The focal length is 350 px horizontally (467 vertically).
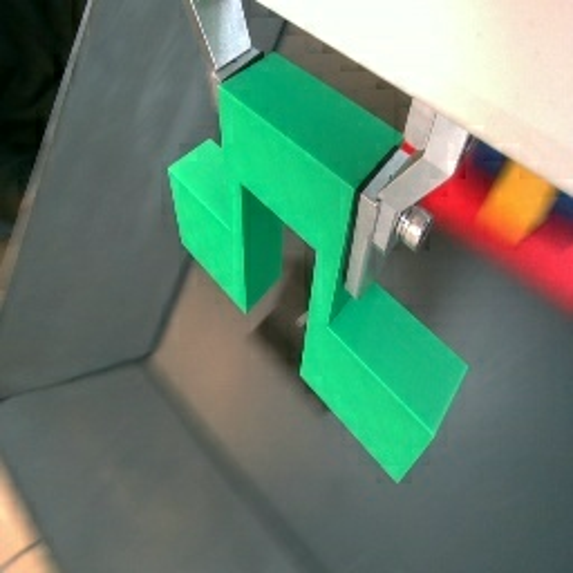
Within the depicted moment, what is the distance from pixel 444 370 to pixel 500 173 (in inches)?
9.21

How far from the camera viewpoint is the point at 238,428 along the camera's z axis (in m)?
0.489

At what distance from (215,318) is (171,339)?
0.287 feet

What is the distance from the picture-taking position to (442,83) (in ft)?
0.219

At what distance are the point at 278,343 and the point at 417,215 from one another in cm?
33.5

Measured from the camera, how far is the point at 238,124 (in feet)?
0.438

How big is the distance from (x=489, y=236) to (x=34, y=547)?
24.40 inches

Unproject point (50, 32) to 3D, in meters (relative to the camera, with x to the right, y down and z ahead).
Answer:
(-0.465, -0.385, 0.701)

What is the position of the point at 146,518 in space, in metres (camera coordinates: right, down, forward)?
(-0.171, 0.223, 0.443)

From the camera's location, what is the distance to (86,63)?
1.402 ft

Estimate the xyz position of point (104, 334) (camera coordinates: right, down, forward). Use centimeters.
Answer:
(-26.5, 5.5, 52.3)

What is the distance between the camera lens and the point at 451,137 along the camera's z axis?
0.089 meters

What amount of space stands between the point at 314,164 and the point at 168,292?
1.490 feet

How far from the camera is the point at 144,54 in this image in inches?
17.25

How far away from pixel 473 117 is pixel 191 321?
496 millimetres

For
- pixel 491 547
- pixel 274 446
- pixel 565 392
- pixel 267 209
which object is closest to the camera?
pixel 267 209

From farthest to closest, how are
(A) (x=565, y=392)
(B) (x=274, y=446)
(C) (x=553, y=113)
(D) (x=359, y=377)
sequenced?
(B) (x=274, y=446)
(A) (x=565, y=392)
(D) (x=359, y=377)
(C) (x=553, y=113)

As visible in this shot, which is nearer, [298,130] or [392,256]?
[298,130]

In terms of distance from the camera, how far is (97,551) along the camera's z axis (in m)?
0.422

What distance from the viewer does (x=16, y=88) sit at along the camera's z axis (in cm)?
70.6

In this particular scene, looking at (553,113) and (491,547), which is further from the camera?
(491,547)

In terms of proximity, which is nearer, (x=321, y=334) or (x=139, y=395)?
(x=321, y=334)

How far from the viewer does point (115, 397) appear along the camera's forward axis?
52.1 centimetres
